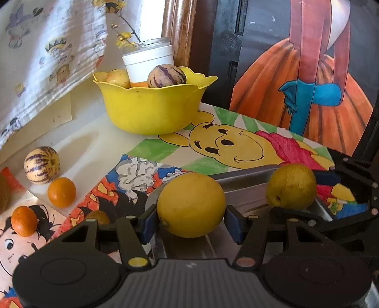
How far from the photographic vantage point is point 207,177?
142 millimetres

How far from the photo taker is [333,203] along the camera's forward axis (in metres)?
0.19

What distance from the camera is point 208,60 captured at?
22.61 inches

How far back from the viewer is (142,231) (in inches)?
3.78

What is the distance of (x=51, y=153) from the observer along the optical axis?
0.19 m

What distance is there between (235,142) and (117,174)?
213mm

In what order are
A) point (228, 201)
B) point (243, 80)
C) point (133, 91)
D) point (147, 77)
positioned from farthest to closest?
point (243, 80)
point (147, 77)
point (133, 91)
point (228, 201)

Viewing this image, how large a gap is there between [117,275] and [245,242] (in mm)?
54

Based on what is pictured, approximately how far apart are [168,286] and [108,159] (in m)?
0.23

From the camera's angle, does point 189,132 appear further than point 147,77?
Yes

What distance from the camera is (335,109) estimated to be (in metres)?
0.51

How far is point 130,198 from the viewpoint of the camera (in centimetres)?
19.3

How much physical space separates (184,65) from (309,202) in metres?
0.39

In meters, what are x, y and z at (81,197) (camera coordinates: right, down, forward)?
(-0.124, 0.048, 0.181)

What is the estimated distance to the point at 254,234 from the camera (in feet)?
0.26

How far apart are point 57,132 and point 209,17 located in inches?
21.84

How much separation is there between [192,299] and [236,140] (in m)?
0.32

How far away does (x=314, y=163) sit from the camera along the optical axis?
0.30 m

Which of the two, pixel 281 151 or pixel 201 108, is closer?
pixel 281 151

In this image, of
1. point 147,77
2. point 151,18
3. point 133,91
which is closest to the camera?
point 133,91

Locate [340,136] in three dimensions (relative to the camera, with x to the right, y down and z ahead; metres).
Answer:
(0.601, -0.082, 0.548)

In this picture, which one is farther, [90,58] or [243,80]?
[243,80]

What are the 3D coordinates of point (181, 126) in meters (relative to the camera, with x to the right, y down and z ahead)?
(-0.014, -0.046, 0.311)
